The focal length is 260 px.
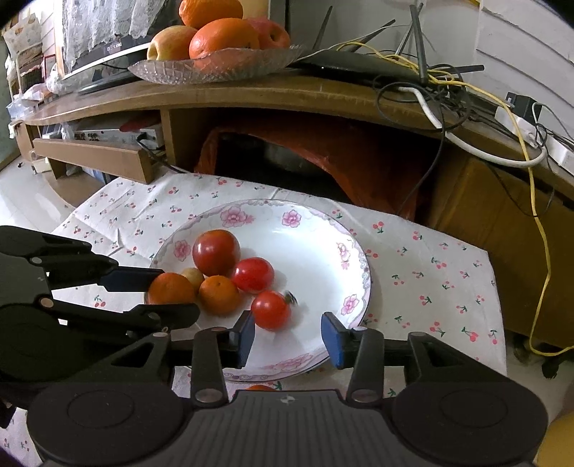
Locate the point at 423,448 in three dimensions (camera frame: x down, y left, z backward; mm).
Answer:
(37, -26, -36)

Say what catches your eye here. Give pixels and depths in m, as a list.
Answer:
- wooden shelf (251,93): 0.250 m
- cloth (431,265): 0.249 m
- plate (353,259): 0.218 m

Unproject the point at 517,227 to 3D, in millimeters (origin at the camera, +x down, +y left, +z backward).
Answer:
(-31, -281, -237)

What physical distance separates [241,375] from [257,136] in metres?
0.320

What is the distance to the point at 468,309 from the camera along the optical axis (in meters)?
0.210

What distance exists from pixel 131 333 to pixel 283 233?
179 millimetres

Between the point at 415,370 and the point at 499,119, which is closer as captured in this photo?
the point at 415,370

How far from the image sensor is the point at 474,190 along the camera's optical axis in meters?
0.248

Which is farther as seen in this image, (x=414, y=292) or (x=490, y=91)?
(x=490, y=91)

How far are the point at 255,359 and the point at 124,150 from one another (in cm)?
35.5

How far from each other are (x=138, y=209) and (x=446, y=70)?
1.786 feet

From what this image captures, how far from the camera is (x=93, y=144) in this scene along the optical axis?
36.3 centimetres

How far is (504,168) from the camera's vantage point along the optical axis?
0.683 ft

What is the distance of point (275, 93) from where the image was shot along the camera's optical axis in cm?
24.5

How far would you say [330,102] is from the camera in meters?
0.238

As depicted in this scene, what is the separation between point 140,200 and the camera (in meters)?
0.329

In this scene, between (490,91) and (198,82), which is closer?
(198,82)

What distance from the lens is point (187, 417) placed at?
0.047m
